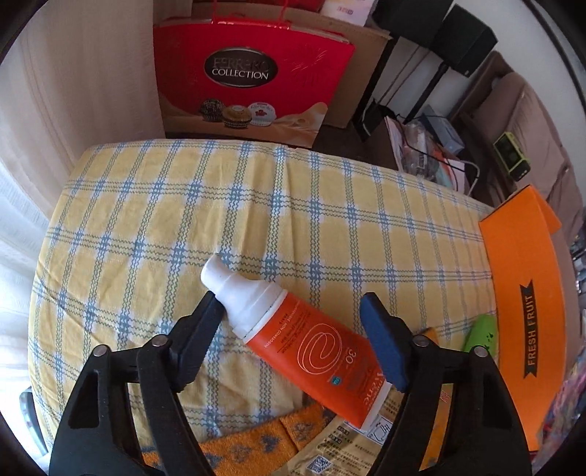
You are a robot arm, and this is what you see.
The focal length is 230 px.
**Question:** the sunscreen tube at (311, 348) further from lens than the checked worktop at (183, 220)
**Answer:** No

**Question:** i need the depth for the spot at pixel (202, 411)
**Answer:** 8.8 centimeters

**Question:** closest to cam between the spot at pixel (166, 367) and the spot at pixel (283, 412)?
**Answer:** The spot at pixel (166, 367)

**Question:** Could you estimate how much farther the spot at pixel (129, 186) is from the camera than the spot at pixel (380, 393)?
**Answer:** 4.4 centimeters

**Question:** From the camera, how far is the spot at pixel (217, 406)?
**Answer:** 9.2 centimeters

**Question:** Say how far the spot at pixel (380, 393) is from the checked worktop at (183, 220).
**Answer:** 15.4 centimeters

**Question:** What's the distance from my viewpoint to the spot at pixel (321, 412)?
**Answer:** 9.4 centimeters

